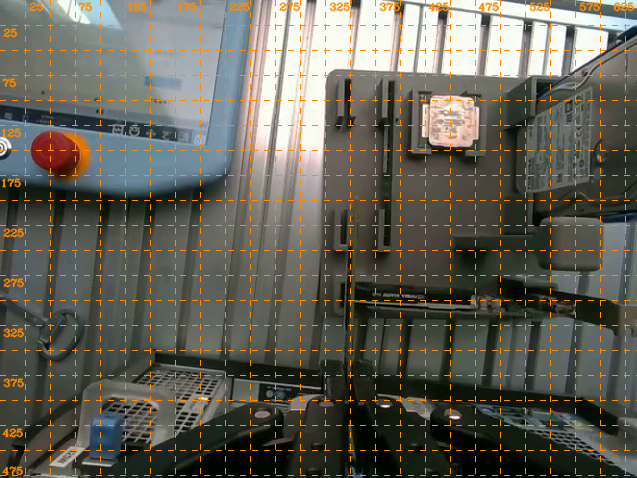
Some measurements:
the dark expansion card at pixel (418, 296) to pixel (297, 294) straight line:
11.5 cm.
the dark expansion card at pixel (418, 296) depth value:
27.3 cm.
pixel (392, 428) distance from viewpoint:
9.2 cm.
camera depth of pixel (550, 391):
35.8 cm.
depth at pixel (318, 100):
34.8 cm.
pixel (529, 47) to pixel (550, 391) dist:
31.9 cm.
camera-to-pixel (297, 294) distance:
34.7 cm.
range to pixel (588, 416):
32.8 cm.
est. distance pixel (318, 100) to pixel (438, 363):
26.1 cm.
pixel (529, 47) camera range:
35.9 cm.
